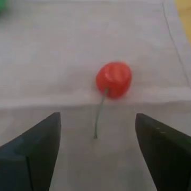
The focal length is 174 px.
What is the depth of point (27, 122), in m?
0.116
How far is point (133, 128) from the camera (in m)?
0.121
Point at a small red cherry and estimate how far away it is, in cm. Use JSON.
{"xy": [113, 79], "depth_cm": 11.7}
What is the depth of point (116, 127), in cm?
12.0
